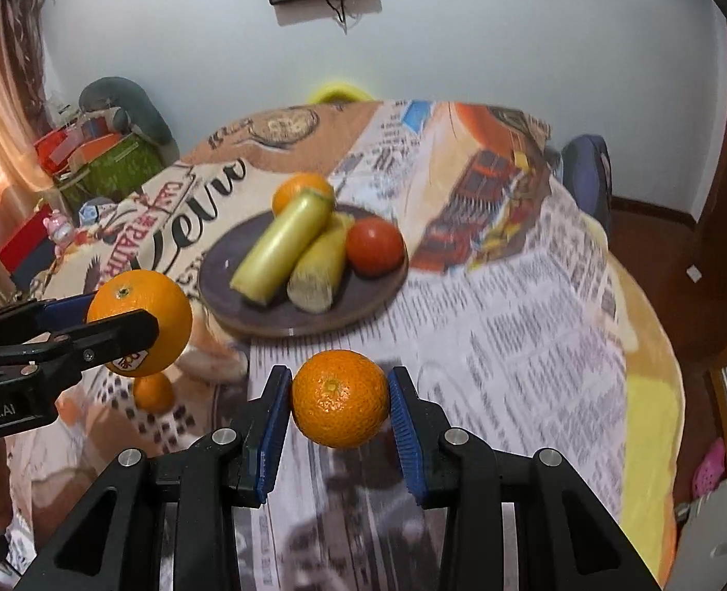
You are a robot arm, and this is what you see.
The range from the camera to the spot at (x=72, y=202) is 41.4 in.
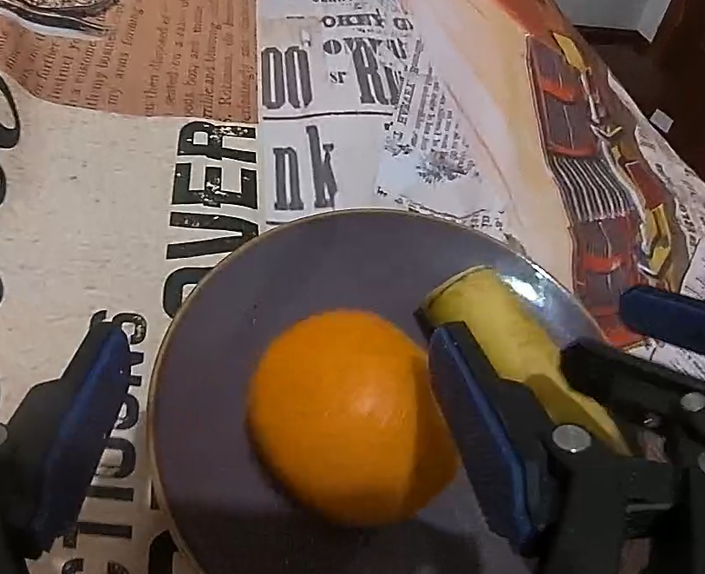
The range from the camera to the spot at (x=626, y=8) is 67.7 in.
